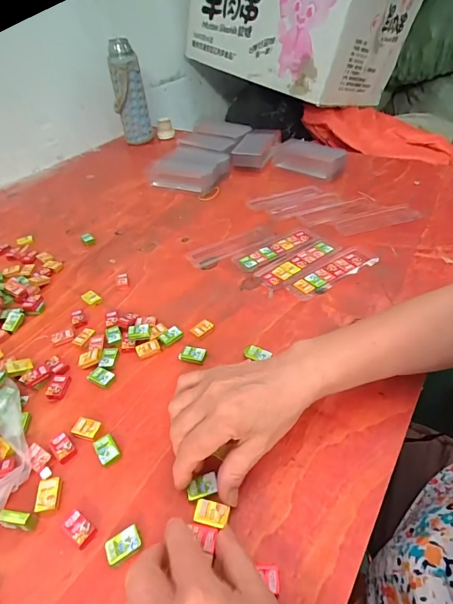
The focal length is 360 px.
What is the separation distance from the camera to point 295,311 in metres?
0.436

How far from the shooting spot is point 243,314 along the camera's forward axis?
44.2 cm

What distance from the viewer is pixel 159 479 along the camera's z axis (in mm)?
302

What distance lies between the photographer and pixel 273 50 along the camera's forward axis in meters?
0.862

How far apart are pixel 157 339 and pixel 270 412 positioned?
0.607 ft

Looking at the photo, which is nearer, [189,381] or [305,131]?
[189,381]

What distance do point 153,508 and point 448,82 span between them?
134.6cm

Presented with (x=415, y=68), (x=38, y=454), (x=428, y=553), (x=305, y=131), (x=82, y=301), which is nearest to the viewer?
(x=428, y=553)

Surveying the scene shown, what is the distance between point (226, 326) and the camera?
0.428m

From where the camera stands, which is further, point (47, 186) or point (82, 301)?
point (47, 186)

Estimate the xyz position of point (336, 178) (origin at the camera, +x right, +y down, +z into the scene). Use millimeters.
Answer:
(205, -231, 666)

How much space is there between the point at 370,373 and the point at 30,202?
70.5 centimetres

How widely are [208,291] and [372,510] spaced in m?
0.299

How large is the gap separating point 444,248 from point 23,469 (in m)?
0.561

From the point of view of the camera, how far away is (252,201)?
640 mm

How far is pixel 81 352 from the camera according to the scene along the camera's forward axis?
411mm

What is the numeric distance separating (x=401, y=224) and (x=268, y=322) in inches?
11.47

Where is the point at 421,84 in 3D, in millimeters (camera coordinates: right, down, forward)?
(603, -674, 1102)

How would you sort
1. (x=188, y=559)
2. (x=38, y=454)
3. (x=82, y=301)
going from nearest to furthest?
1. (x=188, y=559)
2. (x=38, y=454)
3. (x=82, y=301)

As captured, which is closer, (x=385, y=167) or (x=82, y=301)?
(x=82, y=301)

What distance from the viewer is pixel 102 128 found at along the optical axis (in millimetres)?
934

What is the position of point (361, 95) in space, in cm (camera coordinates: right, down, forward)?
(35.9, -55.1, 95.0)

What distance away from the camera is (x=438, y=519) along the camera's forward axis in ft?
1.002
